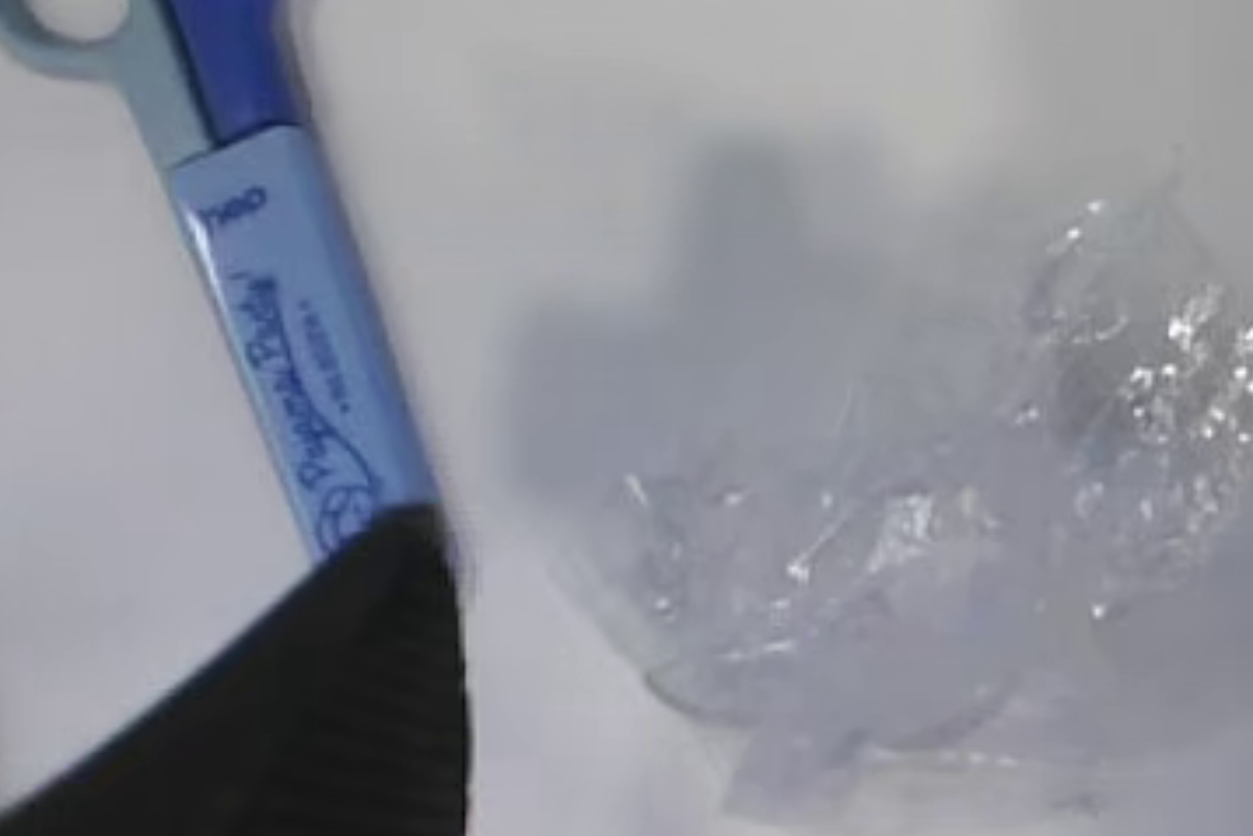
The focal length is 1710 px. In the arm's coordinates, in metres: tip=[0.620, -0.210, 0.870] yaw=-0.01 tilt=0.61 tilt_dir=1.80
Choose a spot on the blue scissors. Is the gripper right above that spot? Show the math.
Blue scissors: pixel (194, 57)
Going straight down, the gripper lands at: (968, 514)
Error right in the image ≈ -0.102 m
Error up in the image ≈ 0.061 m
Image right, in the arm's axes = (cos(yaw), sin(yaw)) = (cos(-0.01), sin(-0.01)) = (1.000, -0.010)
Image up, in the arm's axes = (-sin(yaw), cos(yaw)) = (0.010, 1.000)
Move = error right * image right + error up * image up = -0.102 * (1.000, -0.010) + 0.061 * (0.010, 1.000) = (-0.101, 0.062) m
Target = tip + move = (0.620, -0.210) + (-0.101, 0.062) = (0.519, -0.148) m
Distance to move = sqrt((-0.101)^2 + 0.062^2) = 0.119 m
Lined up (within 0.02 m)? 0.119 >= 0.02, so no
